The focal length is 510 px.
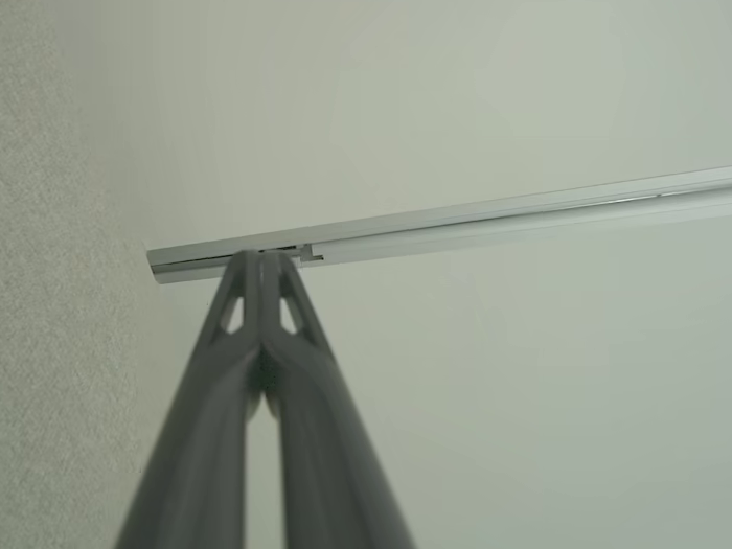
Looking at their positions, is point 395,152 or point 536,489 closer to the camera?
point 395,152

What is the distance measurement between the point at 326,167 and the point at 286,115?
0.090 m

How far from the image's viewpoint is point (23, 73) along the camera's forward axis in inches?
9.59

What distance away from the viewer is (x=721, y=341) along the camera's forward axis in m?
0.923

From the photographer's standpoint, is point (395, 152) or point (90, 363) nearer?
point (90, 363)

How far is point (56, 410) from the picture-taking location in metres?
0.237

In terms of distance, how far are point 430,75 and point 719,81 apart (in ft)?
1.196

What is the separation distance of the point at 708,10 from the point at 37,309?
0.775 metres

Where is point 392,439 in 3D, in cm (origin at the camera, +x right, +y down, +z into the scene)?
(4.3, 29.5, 97.3)

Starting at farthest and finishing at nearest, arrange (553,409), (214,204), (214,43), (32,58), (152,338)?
1. (553,409)
2. (214,204)
3. (214,43)
4. (152,338)
5. (32,58)

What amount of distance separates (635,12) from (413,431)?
28.12 inches

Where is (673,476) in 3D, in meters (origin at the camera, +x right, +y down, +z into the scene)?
(0.525, 0.347, 1.009)

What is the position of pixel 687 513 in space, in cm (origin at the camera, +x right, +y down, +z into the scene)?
(57.1, 42.9, 105.4)

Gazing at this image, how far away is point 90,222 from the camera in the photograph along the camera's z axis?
29.7cm

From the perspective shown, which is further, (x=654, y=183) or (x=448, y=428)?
(x=448, y=428)

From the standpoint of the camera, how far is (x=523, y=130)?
0.698 m

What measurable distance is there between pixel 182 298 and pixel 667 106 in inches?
27.91

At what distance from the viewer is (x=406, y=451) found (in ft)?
3.251

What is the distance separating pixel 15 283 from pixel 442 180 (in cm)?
58.6

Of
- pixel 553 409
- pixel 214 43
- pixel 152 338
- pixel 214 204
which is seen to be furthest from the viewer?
pixel 553 409

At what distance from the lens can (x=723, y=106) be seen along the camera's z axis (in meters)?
0.715

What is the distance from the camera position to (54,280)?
249mm

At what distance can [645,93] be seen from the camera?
69.2cm
